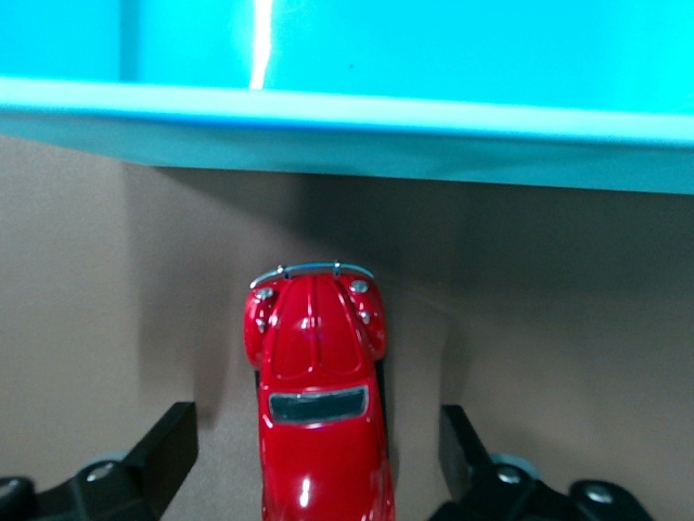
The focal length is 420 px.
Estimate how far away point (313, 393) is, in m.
0.128
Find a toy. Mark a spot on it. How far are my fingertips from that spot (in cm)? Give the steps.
Where the fingertips would meet: pixel (321, 415), depth ≈ 16.4 cm
Toy: pixel (315, 322), depth ≈ 13.3 cm
Forward = object depth - fingertip depth = 13.3 - 16.4 = -3.1 cm
Right of the fingertips ≈ 0.0 cm
Down from the fingertips ≈ -4.1 cm
Distance = √(forward² + right² + down²) = √((-3.1)² + 0.0² + (-4.1)²) = 5.1 cm
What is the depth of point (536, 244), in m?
0.161
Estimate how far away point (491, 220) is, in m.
0.159
